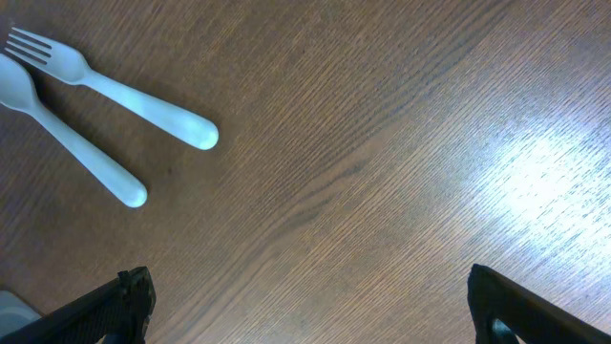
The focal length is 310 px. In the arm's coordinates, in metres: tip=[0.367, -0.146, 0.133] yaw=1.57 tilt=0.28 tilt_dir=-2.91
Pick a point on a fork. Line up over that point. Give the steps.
Fork: at (62, 62)
Spot straight below the gripper: (316, 188)
Offset right in the image: about -0.185 m
Offset up in the image: about 0.092 m
Image right, in the arm's axes = (cos(yaw), sin(yaw)) = (cos(1.57), sin(1.57)) = (0.001, 1.000)
Image up, in the arm's axes = (-sin(yaw), cos(yaw)) = (-1.000, 0.001)
Move = offset right * image right + offset up * image up = -0.185 * (0.001, 1.000) + 0.092 * (-1.000, 0.001) = (-0.092, -0.185) m
Goal = tip + move = (0.367, -0.146) + (-0.092, -0.185) = (0.275, -0.331) m
Distance to move = sqrt((-0.092)^2 + (-0.185)^2) = 0.207 m
Lined up already (within 0.02 m)? 0.207 >= 0.02, so no
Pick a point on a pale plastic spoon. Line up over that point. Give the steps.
Pale plastic spoon: at (17, 91)
Spot straight below the gripper: (316, 188)
Offset right in the image: about -0.222 m
Offset up in the image: about 0.072 m
Image right, in the arm's axes = (cos(yaw), sin(yaw)) = (cos(1.57), sin(1.57)) = (0.001, 1.000)
Image up, in the arm's axes = (-sin(yaw), cos(yaw)) = (-1.000, 0.001)
Move = offset right * image right + offset up * image up = -0.222 * (0.001, 1.000) + 0.072 * (-1.000, 0.001) = (-0.072, -0.222) m
Goal = tip + move = (0.367, -0.146) + (-0.072, -0.222) = (0.295, -0.368) m
Distance to move = sqrt((-0.072)^2 + (-0.222)^2) = 0.233 m
Lined up already (within 0.02 m)? 0.233 >= 0.02, so no
